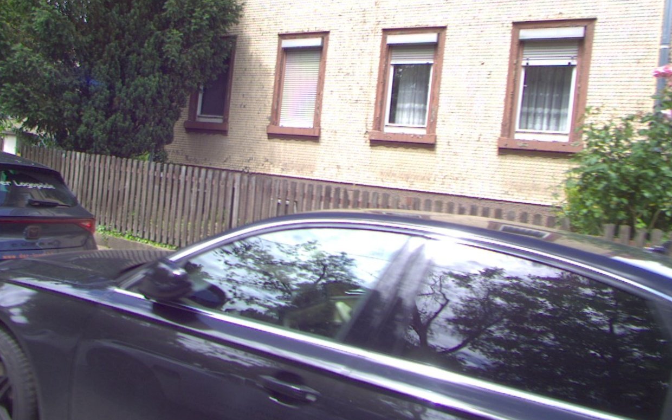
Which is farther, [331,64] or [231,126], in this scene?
[231,126]

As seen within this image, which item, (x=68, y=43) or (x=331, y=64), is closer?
(x=68, y=43)

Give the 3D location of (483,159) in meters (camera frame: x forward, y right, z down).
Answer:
(8.27, 2.20, -0.74)

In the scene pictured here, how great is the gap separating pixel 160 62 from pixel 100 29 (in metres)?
1.05

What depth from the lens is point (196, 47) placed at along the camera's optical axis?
8841 mm

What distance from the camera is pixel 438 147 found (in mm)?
8535

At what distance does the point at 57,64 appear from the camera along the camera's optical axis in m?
8.00

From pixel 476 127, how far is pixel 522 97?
0.75 m

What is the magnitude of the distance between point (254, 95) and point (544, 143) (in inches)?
201

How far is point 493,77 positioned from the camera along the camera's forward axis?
26.9 feet

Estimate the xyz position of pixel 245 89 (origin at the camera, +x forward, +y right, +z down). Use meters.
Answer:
(10.09, -1.74, -2.24)

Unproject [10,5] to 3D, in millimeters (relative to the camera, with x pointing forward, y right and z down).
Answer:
(7841, -5122, -3096)

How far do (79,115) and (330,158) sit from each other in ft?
14.1

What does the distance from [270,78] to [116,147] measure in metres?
3.05

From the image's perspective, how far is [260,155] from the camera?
9.96 metres

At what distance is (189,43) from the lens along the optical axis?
9.03 meters

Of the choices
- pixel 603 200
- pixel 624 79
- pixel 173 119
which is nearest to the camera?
pixel 603 200

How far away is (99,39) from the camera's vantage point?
27.0ft

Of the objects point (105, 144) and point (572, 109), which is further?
point (105, 144)

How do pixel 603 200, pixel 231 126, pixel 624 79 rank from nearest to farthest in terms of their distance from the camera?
pixel 603 200, pixel 624 79, pixel 231 126

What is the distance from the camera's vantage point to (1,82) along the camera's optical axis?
322 inches

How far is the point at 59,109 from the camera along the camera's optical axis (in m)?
8.16

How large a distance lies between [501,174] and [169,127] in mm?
5494
